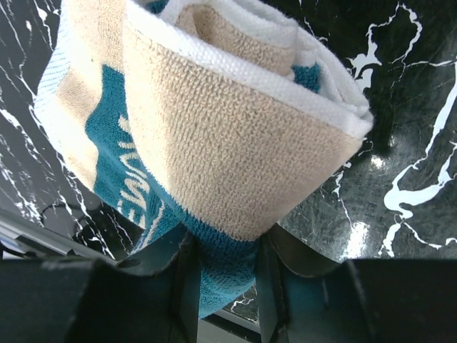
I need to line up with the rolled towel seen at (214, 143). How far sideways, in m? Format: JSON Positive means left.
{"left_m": 0.003}

